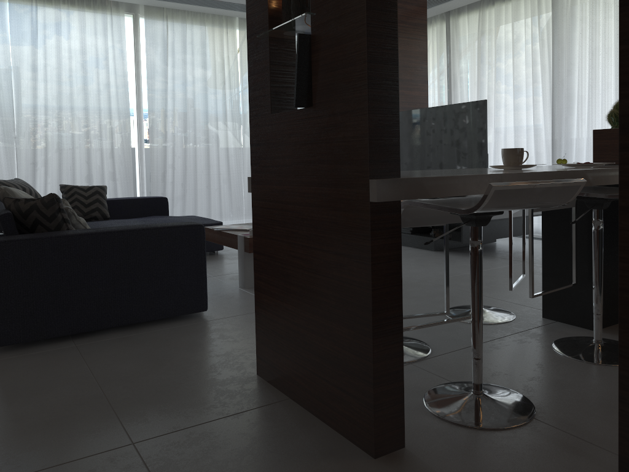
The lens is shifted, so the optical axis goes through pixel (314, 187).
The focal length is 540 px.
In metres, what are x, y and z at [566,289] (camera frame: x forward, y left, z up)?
(2.62, -1.21, -0.49)

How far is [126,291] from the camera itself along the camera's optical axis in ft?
8.75

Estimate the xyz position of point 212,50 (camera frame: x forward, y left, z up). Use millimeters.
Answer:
(6328, 1186, 1595)

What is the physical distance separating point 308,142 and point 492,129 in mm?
4873

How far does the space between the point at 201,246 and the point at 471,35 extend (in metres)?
4.64

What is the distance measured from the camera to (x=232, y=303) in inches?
124

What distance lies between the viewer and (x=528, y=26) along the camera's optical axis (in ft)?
18.4

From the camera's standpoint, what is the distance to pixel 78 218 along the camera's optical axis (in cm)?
290

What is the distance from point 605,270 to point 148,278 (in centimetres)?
220

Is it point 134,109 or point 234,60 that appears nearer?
point 134,109

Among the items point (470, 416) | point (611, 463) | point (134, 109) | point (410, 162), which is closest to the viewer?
point (611, 463)

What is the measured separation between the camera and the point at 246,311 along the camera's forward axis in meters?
2.98

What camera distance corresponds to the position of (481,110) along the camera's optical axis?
176 inches

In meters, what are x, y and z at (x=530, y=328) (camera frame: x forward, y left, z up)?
(2.57, -1.02, -0.67)

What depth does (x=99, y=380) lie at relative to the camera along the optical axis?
2068 millimetres

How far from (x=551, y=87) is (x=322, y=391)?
4691 mm

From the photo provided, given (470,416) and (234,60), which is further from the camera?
(234,60)

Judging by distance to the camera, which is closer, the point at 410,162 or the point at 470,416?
the point at 470,416

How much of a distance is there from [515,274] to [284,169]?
2.54 metres

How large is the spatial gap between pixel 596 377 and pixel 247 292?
6.70 feet

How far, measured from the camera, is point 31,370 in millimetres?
2186

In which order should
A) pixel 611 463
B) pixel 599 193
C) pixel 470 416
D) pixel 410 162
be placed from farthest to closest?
pixel 410 162
pixel 599 193
pixel 470 416
pixel 611 463

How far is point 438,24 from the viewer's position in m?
6.65
